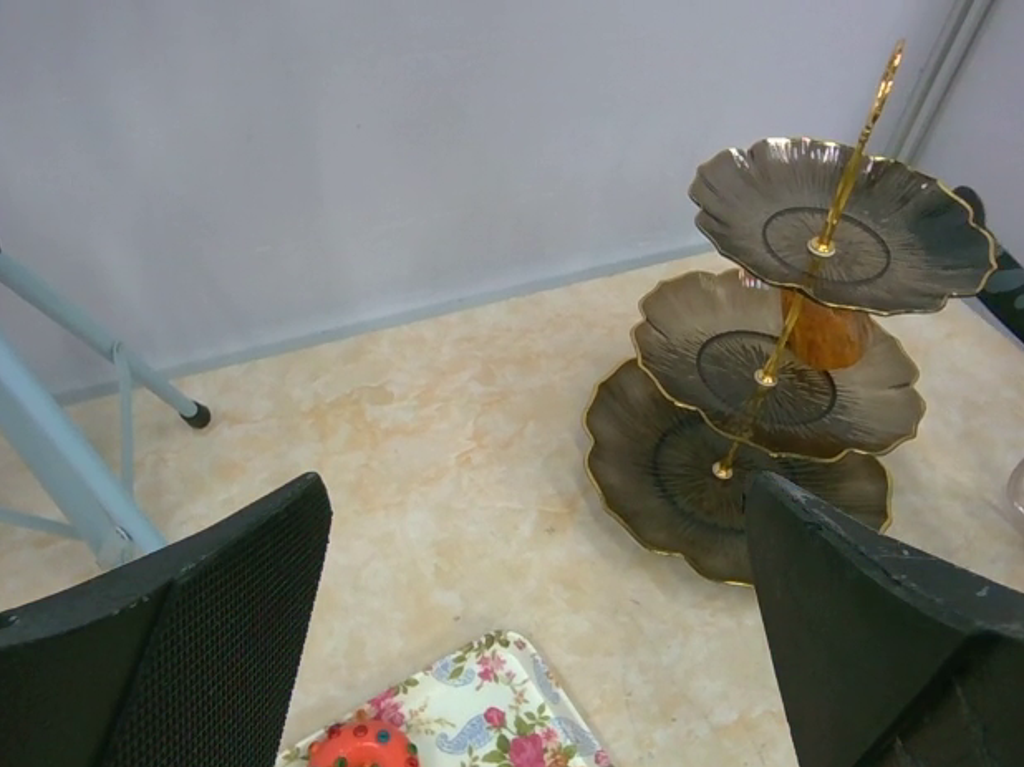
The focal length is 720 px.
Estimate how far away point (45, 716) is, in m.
0.06
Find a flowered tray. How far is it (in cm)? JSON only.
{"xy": [481, 711], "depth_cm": 46.1}
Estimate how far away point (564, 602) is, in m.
0.52
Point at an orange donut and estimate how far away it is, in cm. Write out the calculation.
Position in the image: (365, 762)
Edge pixels: (310, 757), (416, 757)
Apparent size = 416 - 310 = 106 px
Actual size ≈ 6.1 cm
Depth = focal length × actual size / apparent size = 720 × 6.1 / 106 = 41.4 cm
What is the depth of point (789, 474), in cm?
60.6
